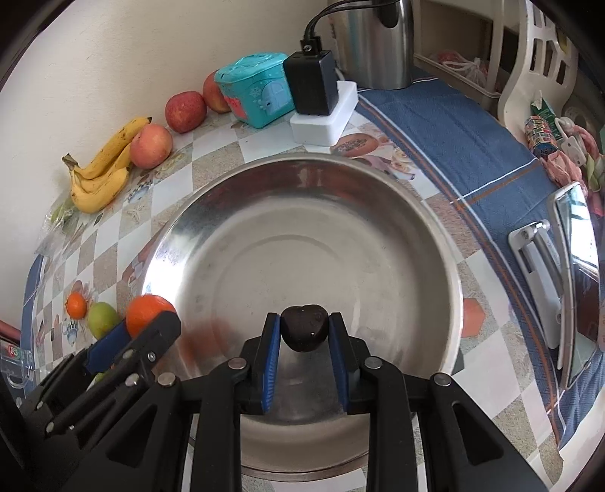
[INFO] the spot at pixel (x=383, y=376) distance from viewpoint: 68 millimeters.
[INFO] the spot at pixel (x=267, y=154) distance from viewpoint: 235 millimeters.
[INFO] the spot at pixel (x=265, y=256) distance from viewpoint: 184 millimeters.
